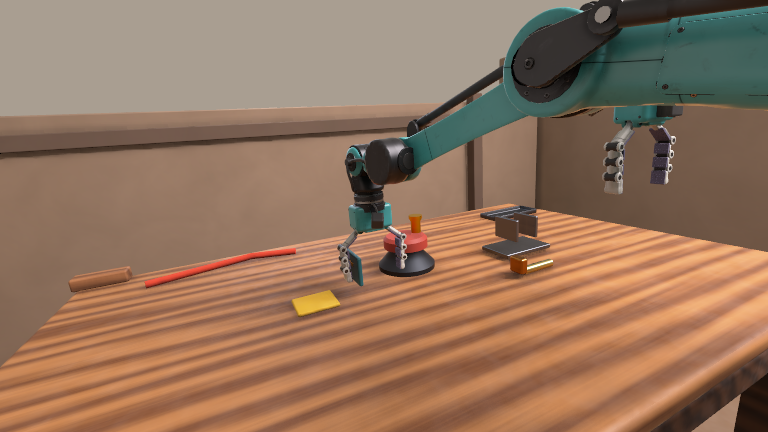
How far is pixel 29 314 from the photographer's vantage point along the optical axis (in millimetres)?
1758

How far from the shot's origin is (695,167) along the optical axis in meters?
2.091

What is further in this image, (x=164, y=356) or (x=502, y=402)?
(x=164, y=356)

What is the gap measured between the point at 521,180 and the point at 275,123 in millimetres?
2164

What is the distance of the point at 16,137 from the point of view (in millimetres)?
1593

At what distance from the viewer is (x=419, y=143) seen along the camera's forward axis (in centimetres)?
57.6

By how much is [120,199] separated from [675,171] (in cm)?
333.6

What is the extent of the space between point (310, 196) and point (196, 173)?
68.0cm

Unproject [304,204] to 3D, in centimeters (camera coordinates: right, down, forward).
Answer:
(-53.2, -7.7, 226.5)

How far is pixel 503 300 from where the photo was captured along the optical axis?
0.691 m

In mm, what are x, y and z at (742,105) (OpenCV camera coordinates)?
(260, -80, 246)

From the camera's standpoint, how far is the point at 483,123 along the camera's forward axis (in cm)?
46.3

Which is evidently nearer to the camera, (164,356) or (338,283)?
(164,356)

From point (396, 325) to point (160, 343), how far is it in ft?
1.439

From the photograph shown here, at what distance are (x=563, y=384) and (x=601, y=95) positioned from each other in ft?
1.214

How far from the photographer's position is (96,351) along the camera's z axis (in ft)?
2.025

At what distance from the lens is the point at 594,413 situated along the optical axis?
0.407 metres

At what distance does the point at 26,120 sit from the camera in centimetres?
162.6

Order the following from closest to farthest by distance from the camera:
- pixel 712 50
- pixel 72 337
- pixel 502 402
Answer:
pixel 712 50, pixel 502 402, pixel 72 337

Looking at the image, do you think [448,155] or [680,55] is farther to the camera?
[448,155]

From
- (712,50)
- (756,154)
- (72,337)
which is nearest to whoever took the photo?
(712,50)

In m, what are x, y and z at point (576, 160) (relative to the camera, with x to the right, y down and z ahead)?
(1.586, -0.457, 2.791)

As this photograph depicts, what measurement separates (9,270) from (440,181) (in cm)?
258.7
